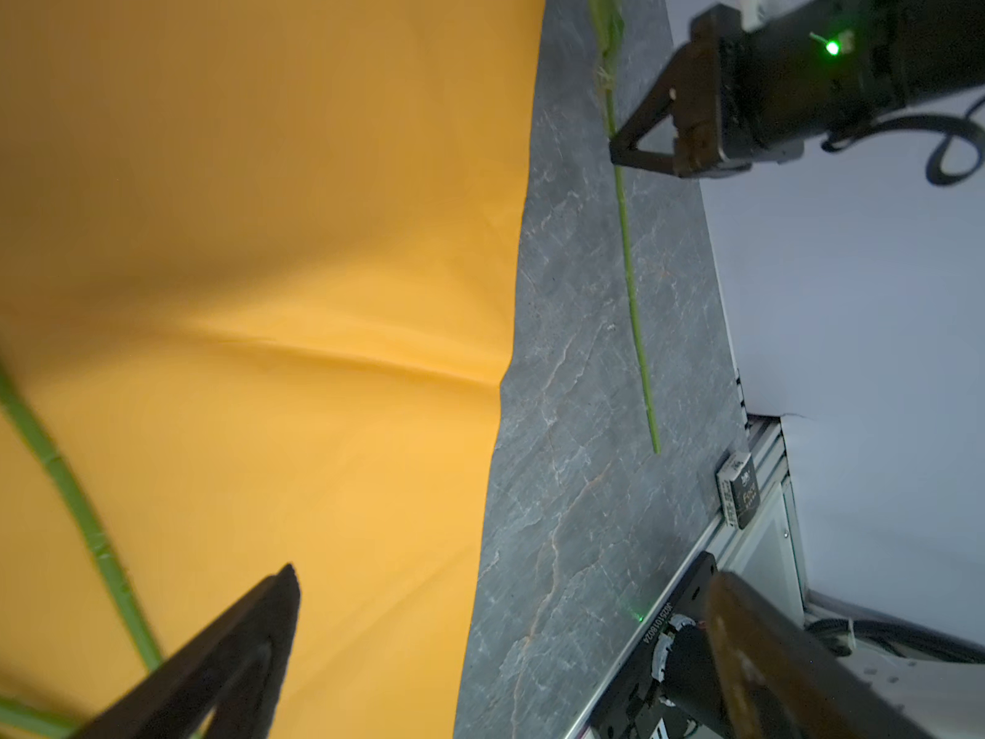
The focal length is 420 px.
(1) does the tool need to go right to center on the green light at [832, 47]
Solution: Yes.
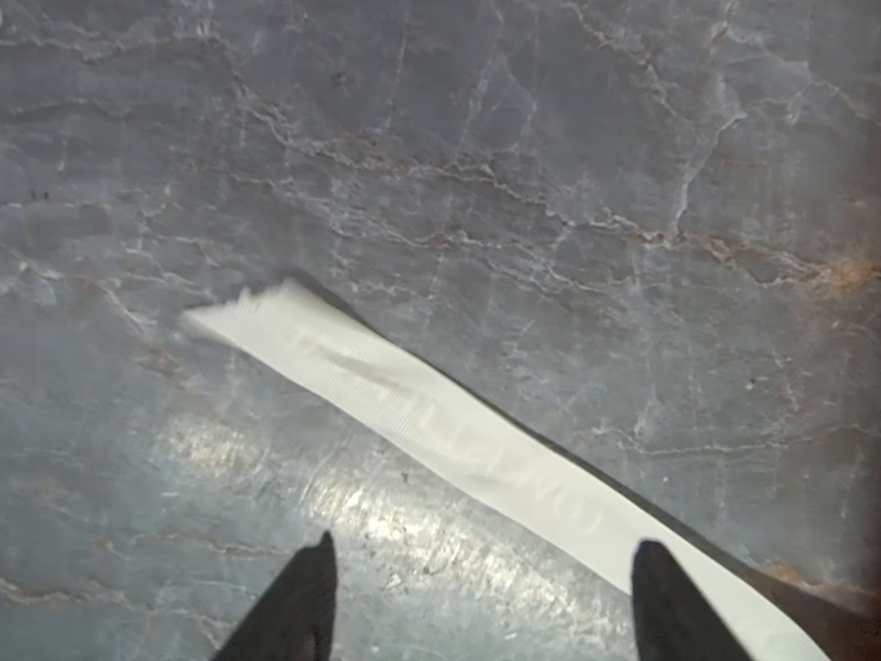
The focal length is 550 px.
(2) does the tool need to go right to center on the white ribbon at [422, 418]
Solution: No.
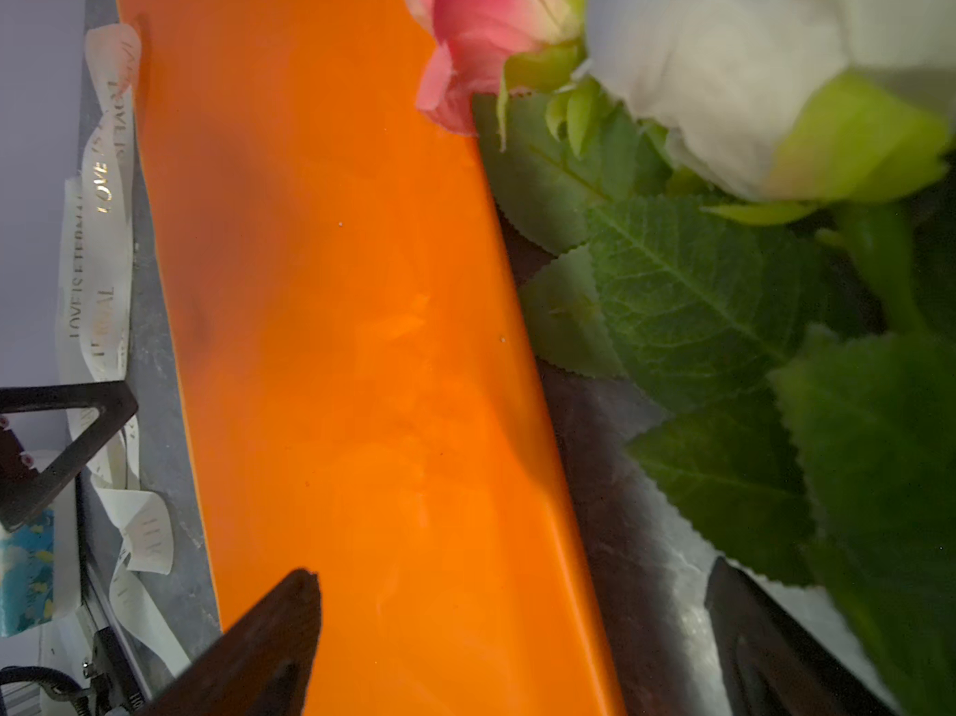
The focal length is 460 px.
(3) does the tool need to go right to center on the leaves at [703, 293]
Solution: Yes.
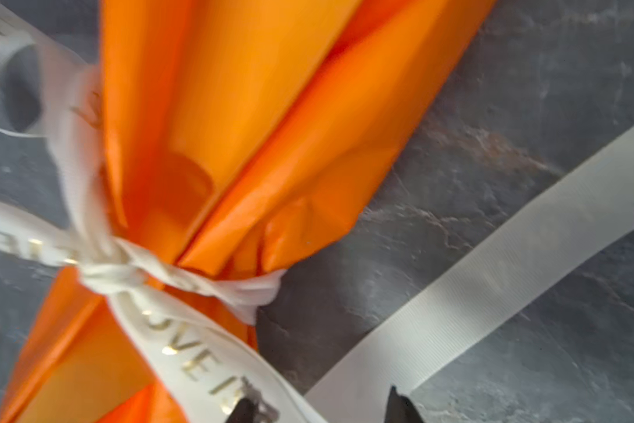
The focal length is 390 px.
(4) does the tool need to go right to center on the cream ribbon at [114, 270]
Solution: No.
